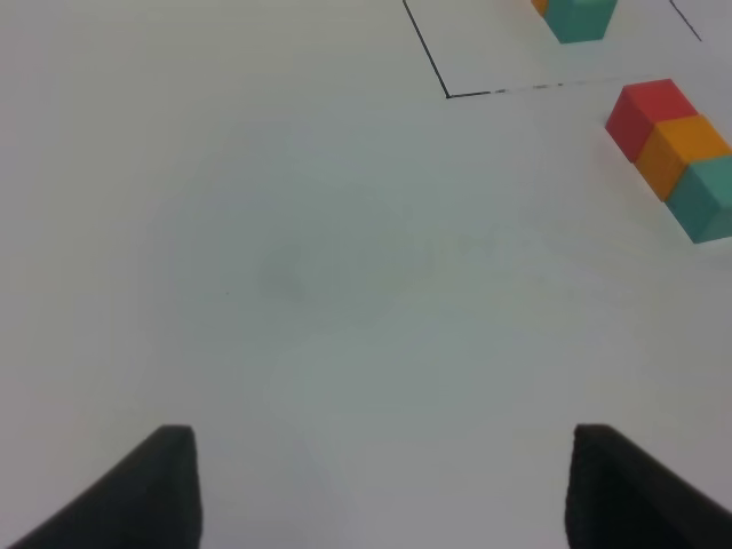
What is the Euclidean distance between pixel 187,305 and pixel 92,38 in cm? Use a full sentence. The distance from pixel 187,305 to pixel 92,38 is 27.4 centimeters.
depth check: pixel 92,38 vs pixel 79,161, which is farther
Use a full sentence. Of the pair pixel 92,38 and pixel 79,161, the one farther out is pixel 92,38.
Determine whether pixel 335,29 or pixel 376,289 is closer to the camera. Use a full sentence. In this photo, of pixel 335,29 and pixel 376,289, the one closer to the camera is pixel 376,289.
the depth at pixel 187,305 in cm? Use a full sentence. Pixel 187,305 is at a depth of 40.4 centimeters.
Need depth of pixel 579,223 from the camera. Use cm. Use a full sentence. The camera sees pixel 579,223 at a depth of 46.0 centimeters.
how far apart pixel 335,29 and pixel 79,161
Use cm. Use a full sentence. Pixel 79,161 lies at a distance from pixel 335,29 of about 23.3 centimeters.
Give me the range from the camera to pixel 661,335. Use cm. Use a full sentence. Looking through the camera, pixel 661,335 is about 41.1 centimeters away.
